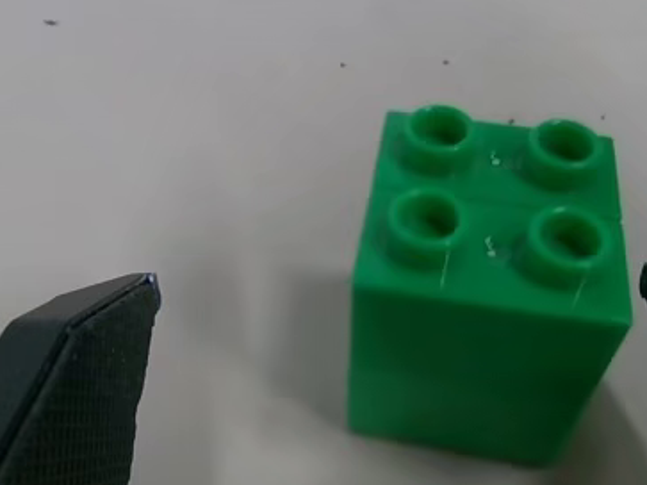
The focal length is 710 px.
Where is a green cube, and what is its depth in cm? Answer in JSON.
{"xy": [492, 316], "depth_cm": 9.0}
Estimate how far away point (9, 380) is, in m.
0.065
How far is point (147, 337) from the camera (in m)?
0.095
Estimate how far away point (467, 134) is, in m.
0.104
